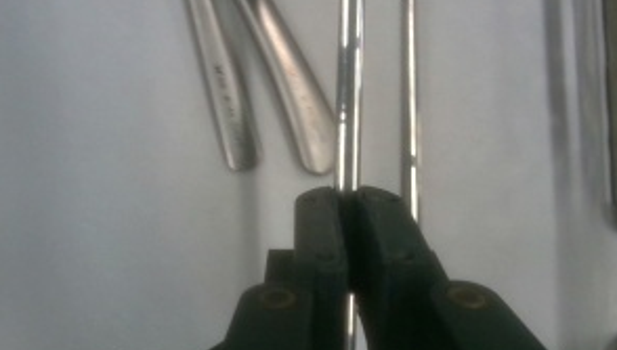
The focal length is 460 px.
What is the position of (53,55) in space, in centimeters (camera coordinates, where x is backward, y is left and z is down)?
(-15.6, 8.7, -4.1)

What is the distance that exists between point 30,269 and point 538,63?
20.4 centimetres

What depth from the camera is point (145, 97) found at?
160 mm

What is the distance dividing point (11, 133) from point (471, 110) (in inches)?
6.54

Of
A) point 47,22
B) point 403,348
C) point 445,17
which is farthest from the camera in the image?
point 445,17

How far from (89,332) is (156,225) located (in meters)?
0.044

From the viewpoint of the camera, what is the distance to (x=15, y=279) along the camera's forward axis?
15.3cm

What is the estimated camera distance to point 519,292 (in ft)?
0.592

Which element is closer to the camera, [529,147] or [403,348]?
[403,348]

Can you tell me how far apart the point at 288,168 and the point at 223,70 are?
1.65 inches

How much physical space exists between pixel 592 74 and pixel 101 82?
0.619 feet

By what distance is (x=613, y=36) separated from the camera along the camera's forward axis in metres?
0.180

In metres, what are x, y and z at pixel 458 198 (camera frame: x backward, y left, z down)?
(-0.177, -0.058, 0.009)

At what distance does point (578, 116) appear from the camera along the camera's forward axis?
0.185 metres

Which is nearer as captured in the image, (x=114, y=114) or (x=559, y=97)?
(x=114, y=114)

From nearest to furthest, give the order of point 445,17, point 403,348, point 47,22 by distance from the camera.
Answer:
point 403,348
point 47,22
point 445,17

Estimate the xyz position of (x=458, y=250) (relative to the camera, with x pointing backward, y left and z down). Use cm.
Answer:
(-17.7, -5.8, 3.0)

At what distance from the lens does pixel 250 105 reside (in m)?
0.165

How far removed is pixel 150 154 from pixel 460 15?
0.419ft

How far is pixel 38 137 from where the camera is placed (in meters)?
0.155

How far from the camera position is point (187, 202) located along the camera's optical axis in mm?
162

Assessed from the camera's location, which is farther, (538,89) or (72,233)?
(538,89)

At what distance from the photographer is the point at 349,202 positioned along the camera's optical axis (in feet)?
0.311
